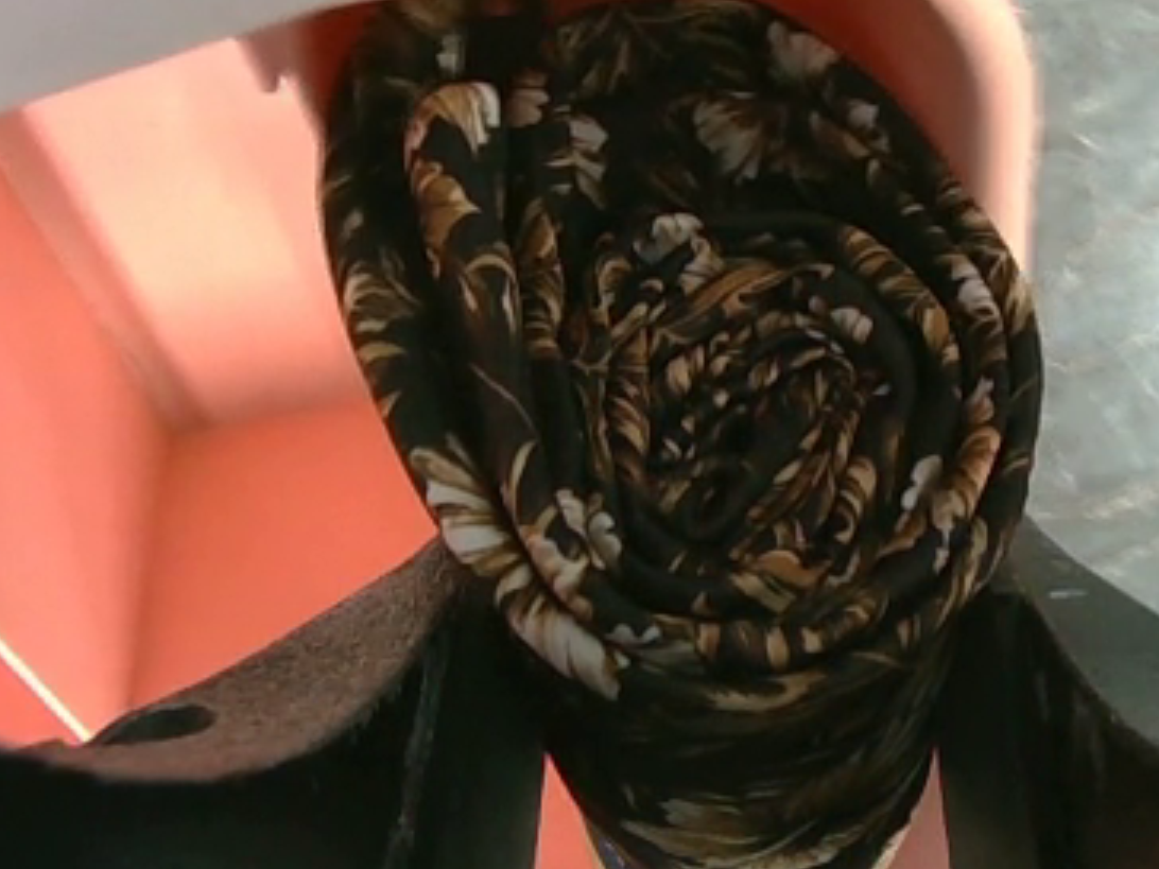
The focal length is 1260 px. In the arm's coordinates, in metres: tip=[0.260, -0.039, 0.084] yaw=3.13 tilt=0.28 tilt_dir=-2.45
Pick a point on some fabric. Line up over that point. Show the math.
Fabric: pixel (692, 335)
Going straight down, the gripper lands at: (652, 142)
Offset right in the picture ≈ -0.009 m, ignoring height (the point only appears right of the landing spot because of the viewpoint)
Offset up in the picture ≈ 0.043 m, ignoring height (the point only appears below the landing spot because of the viewpoint)
Picture right, in the arm's axes = (cos(yaw), sin(yaw)) = (cos(3.13), sin(3.13)) = (-1.000, 0.012)
Picture up, in the arm's axes = (-sin(yaw), cos(yaw)) = (-0.012, -1.000)
Move = offset right * picture right + offset up * picture up = -0.009 * (-1.000, 0.012) + 0.043 * (-0.012, -1.000) = (0.008, -0.043) m
Goal = tip + move = (0.260, -0.039) + (0.008, -0.043) = (0.268, -0.082) m
Distance to move = sqrt(0.008^2 + (-0.043)^2) = 0.044 m
Lined up to begin with (within 0.02 m)? 0.044 >= 0.02, so no
